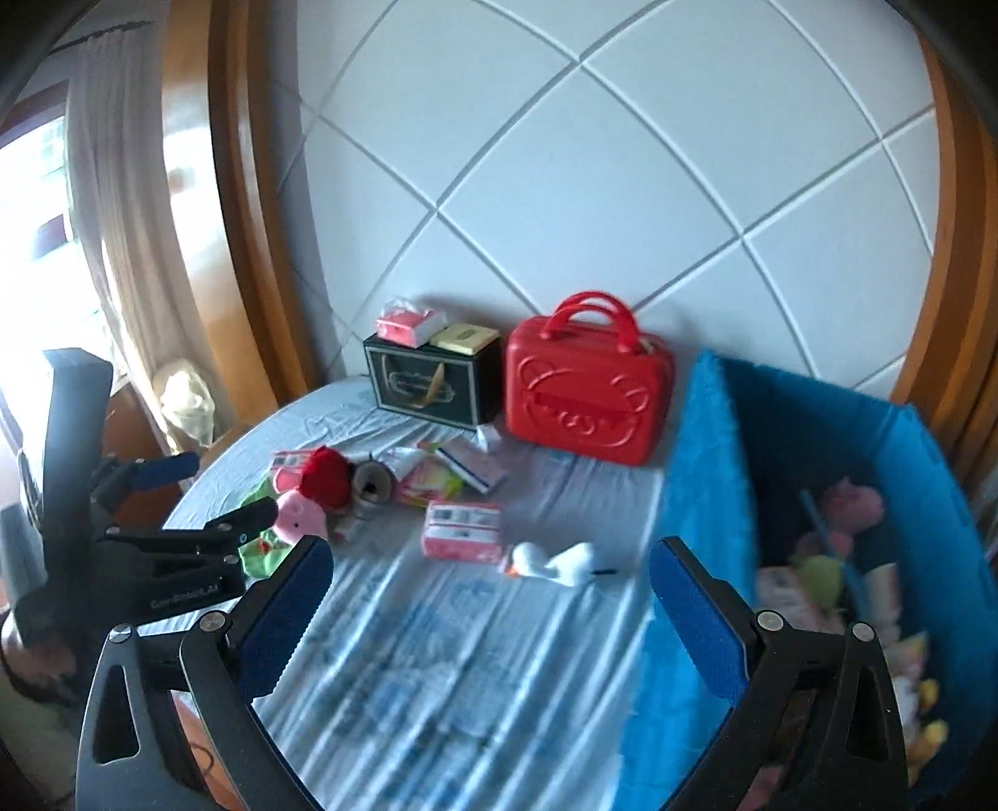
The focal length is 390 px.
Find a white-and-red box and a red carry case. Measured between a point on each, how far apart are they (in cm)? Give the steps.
White-and-red box: at (459, 530), depth ~ 53.7 cm
Red carry case: at (591, 390), depth ~ 61.9 cm
Offset across the image ~ 29.6 cm
Depth offset = 61.9 - 53.7 = 8.2 cm
Straight-line distance = sqrt(offset across the image**2 + depth offset**2) = sqrt(29.6**2 + 8.2**2) = 30.7 cm
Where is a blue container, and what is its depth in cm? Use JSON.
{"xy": [764, 435], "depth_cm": 46.1}
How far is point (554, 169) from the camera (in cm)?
57.4
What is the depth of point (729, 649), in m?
0.061
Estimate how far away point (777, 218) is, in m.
0.459
